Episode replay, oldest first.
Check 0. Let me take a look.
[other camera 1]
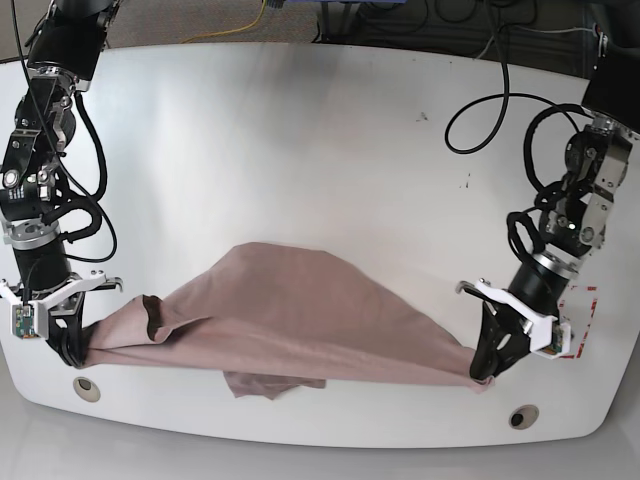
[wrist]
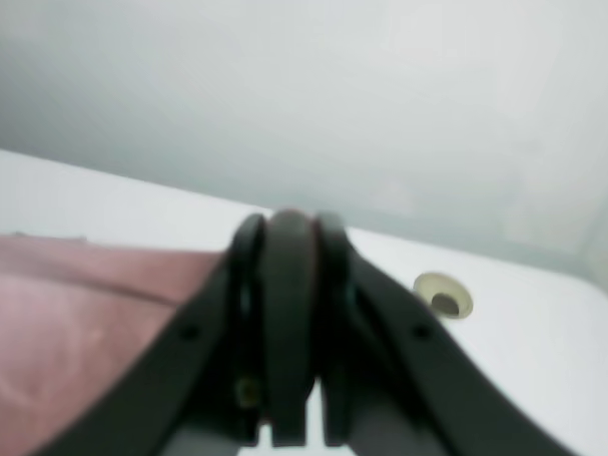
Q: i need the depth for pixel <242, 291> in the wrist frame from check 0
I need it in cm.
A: approximately 9.7 cm
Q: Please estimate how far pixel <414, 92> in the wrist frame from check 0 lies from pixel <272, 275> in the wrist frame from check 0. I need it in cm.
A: approximately 56.3 cm
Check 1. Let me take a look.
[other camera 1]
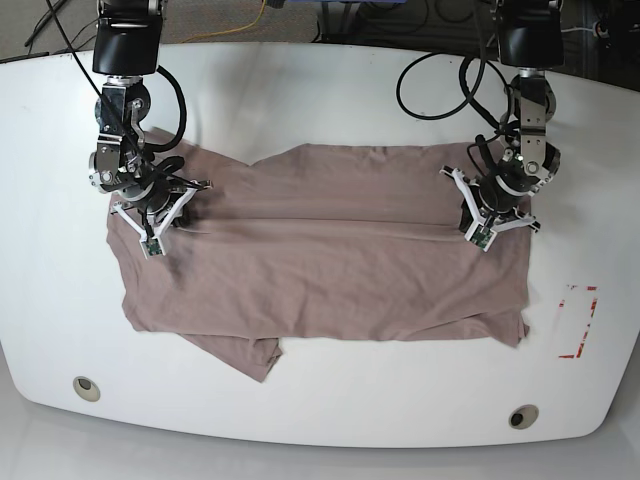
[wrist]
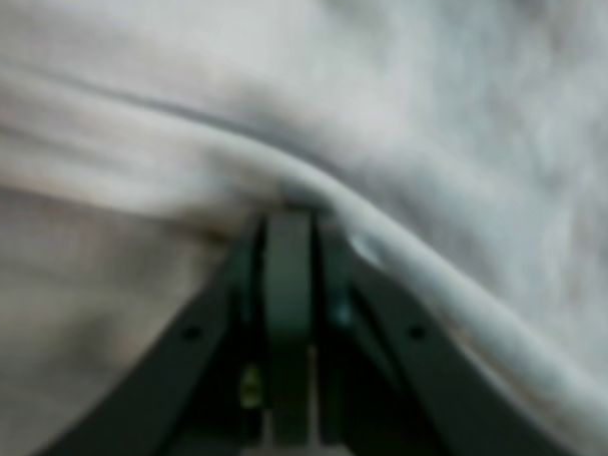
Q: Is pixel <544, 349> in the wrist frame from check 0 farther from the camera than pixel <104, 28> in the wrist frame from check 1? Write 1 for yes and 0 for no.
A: 1
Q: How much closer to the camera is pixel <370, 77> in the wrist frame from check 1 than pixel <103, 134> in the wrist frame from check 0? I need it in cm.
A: 53.2 cm
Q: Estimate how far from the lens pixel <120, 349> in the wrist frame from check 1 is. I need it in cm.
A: approximately 11.8 cm
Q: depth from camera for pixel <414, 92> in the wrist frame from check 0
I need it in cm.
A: approximately 62.0 cm
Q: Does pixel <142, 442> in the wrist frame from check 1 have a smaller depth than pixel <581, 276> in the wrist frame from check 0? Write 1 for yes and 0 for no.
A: 1
